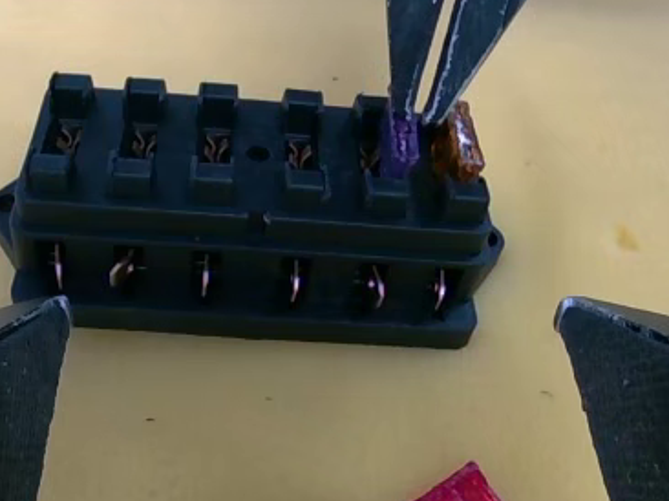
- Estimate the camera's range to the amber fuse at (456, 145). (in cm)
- 14.3 cm
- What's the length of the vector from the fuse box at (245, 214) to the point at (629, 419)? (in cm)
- 7.6 cm
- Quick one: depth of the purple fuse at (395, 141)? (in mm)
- 139 mm
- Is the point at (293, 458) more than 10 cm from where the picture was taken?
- yep
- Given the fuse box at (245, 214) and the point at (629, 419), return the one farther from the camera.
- the fuse box at (245, 214)
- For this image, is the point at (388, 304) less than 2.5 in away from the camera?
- nope
